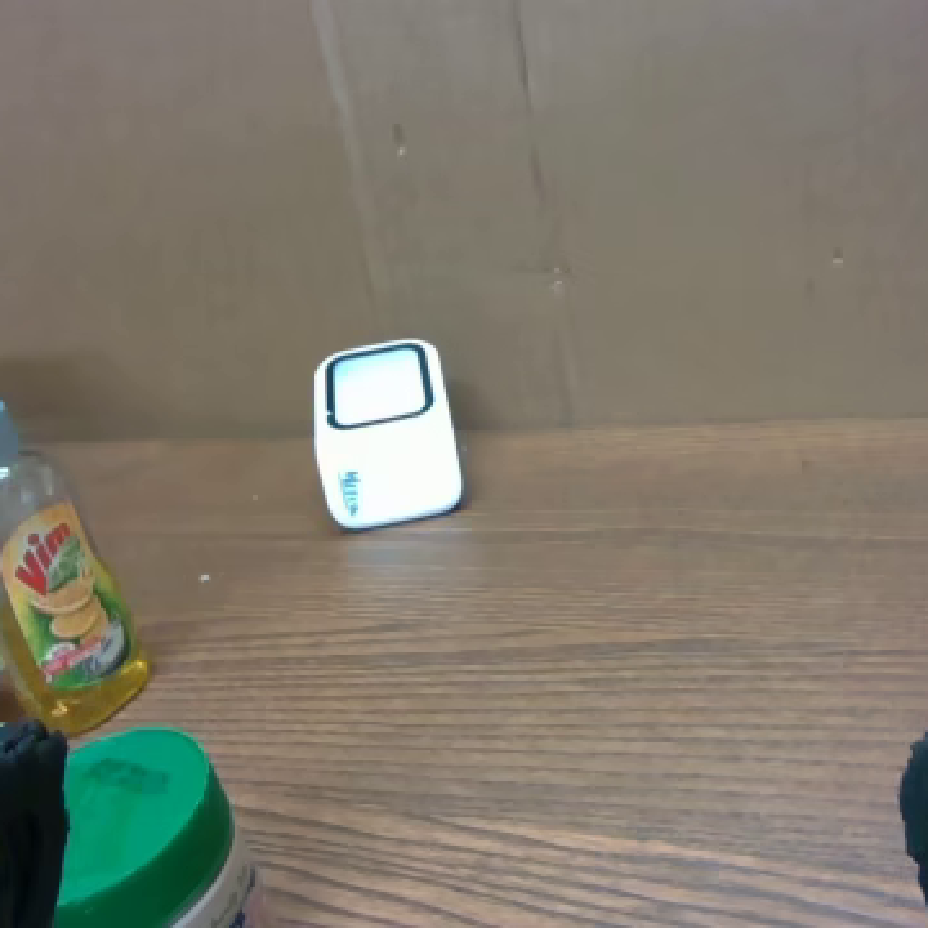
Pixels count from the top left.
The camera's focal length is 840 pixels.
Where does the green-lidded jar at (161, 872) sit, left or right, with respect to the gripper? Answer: left
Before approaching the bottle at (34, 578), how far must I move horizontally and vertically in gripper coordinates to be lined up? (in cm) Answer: left 21.6 centimeters and down 13.5 centimeters
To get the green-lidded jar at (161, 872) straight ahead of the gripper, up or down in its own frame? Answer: down
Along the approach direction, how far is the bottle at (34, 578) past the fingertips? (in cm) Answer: 24.8 centimeters
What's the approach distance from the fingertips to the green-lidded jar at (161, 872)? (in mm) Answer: 86 millimeters
